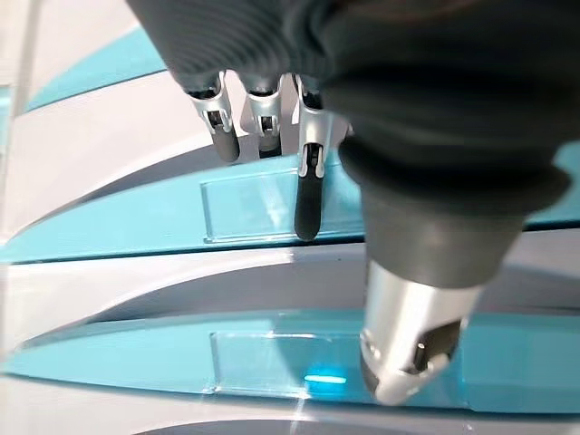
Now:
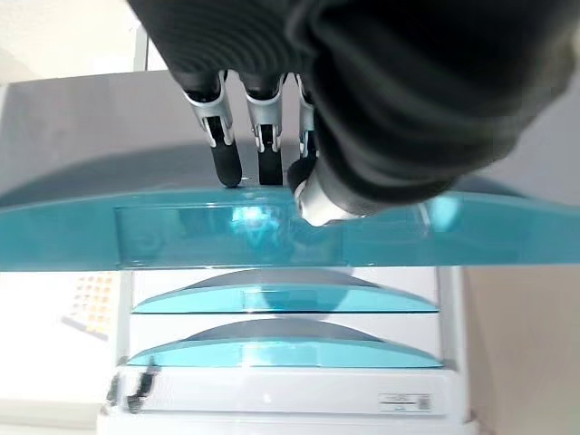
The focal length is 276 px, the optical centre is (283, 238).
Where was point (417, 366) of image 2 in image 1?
out of view
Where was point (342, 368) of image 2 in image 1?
out of view
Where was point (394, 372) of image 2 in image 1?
out of view
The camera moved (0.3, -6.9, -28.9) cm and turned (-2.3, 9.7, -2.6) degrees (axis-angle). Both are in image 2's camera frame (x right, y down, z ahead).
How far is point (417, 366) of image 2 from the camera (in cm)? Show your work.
In image 1: out of view, so can't triangulate
Depth by eye ≈ 35.8 cm
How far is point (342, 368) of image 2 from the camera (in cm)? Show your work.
In image 1: out of view, so can't triangulate
Depth by eye ≈ 36.2 cm
